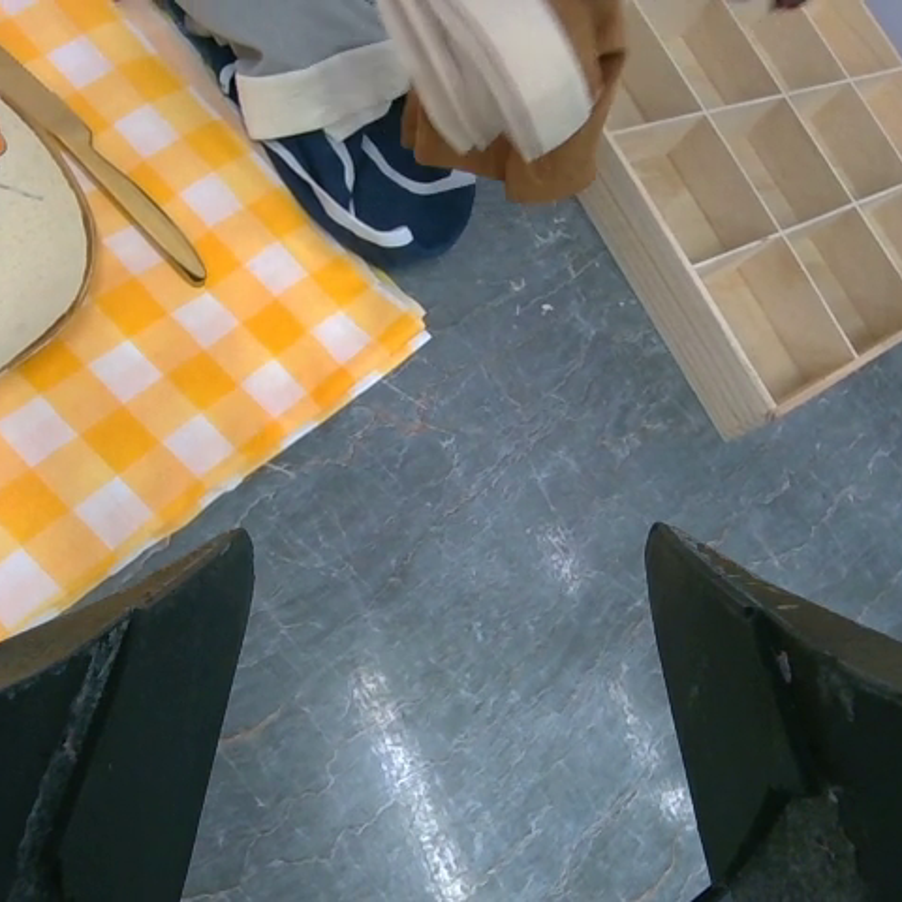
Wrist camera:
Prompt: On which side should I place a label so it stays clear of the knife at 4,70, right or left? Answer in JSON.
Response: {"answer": "right"}

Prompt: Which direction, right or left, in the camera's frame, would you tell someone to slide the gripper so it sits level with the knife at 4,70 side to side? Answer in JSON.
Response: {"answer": "left"}

